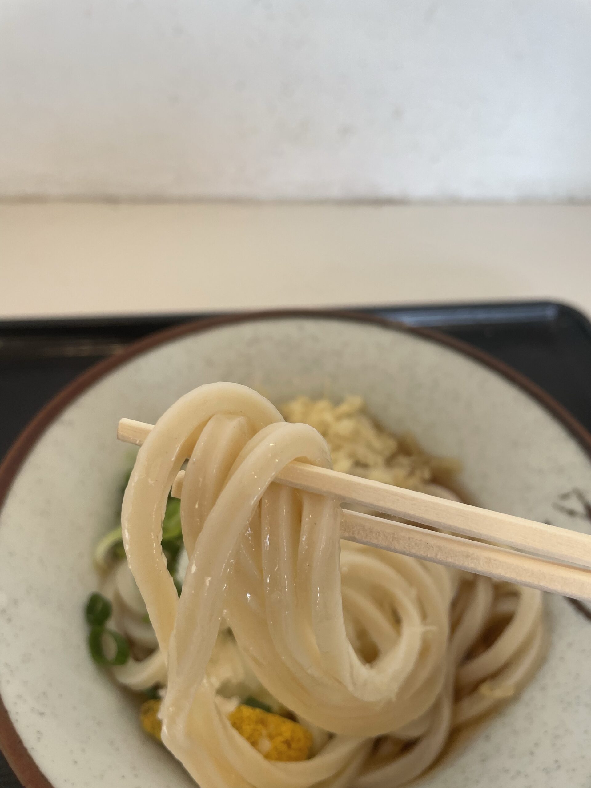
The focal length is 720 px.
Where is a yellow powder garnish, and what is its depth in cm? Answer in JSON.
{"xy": [272, 733], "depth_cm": 18.9}
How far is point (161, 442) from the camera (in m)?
0.156
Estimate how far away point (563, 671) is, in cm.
18.0
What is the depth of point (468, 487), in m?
0.237
